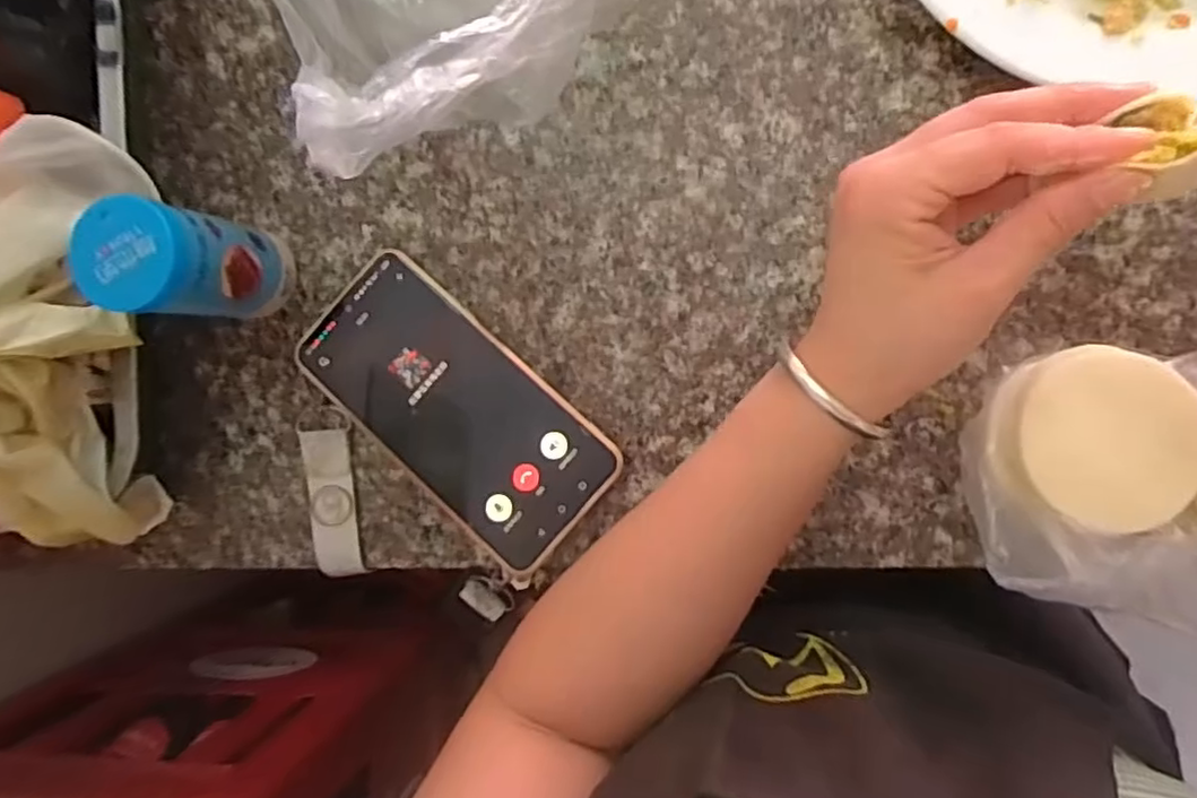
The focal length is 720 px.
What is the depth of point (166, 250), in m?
0.317
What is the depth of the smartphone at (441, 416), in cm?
35.5
